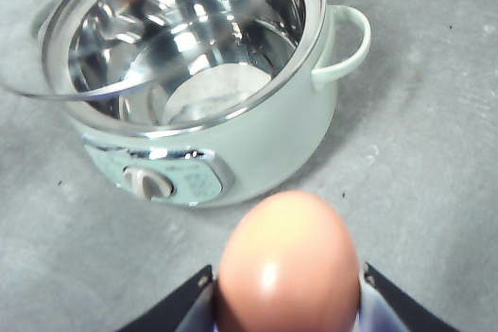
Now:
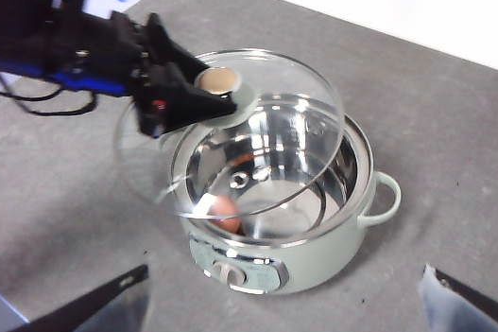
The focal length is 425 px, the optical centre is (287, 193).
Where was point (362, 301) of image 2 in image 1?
[342, 195]
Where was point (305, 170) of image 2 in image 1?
[243, 38]
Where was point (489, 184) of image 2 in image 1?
[493, 20]
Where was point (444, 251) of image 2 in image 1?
[442, 114]
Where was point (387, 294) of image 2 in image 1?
[374, 181]
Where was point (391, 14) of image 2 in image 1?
out of view
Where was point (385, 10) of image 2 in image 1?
out of view
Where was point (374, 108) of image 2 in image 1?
out of view
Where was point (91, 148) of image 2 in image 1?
out of view
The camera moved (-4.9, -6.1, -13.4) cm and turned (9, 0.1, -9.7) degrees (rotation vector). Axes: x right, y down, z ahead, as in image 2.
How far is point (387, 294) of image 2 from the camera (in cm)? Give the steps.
Same point in image 1: (374, 181)
Lens distortion: small
With the camera's turn undone = (374, 181) rotated by (-9, -0.1, 9.7) degrees = (369, 263)
Parallax in y = 263 - 294 = -31 px
Pixels from centre = 263 - 193 = 70 px
Depth = (focal length × move down - pixels from centre × move ahead) / parallax = (425 × (-6.1) - 70 × (-13.4)) / (-31) = (-2592.5 - (-938)) / (-31) = -1654.5 / (-31) = 53.4 cm
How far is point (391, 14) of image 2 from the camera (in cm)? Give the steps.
Same point in image 1: out of view, so can't triangulate
Estimated depth ≈ 84.4 cm
